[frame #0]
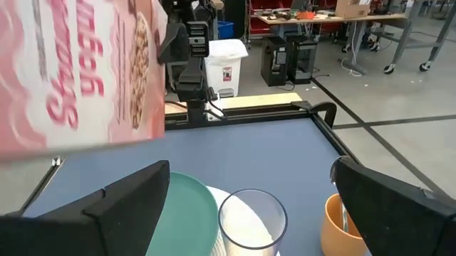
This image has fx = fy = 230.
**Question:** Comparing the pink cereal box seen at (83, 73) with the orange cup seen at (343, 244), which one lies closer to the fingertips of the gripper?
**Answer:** the pink cereal box

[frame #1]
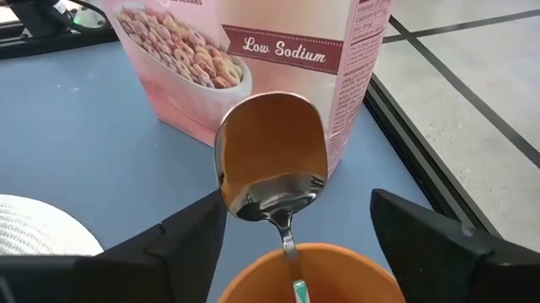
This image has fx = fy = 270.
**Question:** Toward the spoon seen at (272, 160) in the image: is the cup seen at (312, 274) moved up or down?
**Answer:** up

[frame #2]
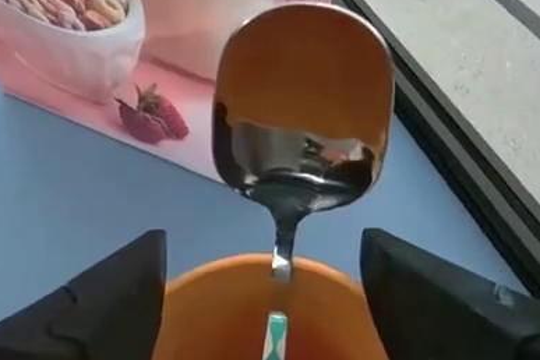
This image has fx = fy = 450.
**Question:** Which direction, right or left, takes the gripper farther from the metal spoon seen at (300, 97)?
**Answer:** left

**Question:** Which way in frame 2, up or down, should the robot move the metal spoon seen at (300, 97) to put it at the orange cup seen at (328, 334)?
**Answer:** down

